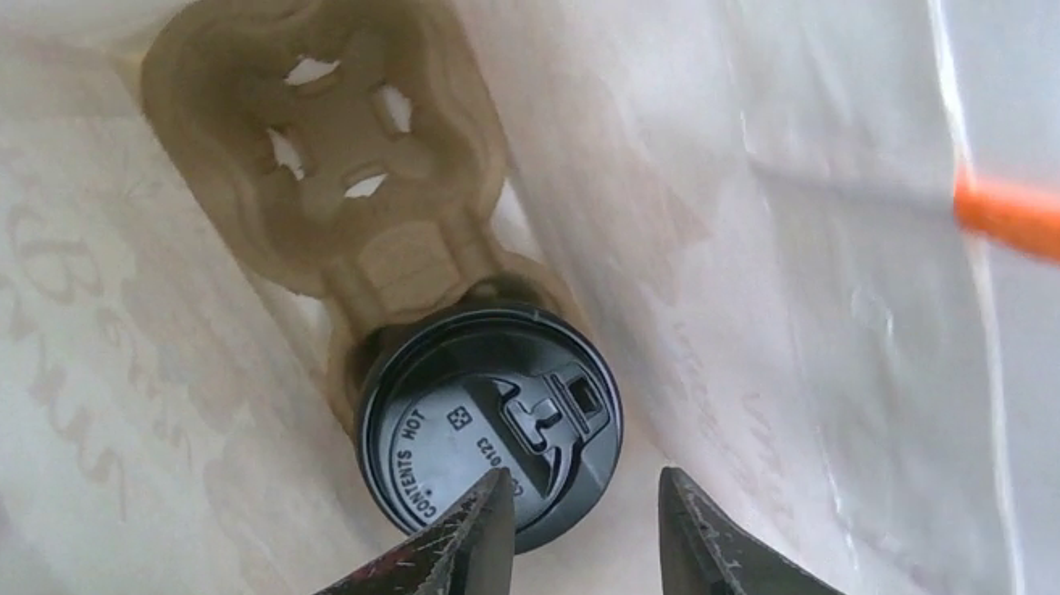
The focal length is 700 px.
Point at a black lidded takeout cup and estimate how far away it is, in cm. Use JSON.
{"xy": [486, 423], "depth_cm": 24.1}
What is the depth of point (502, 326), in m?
0.238
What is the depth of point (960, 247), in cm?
9.9
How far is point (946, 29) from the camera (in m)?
0.086
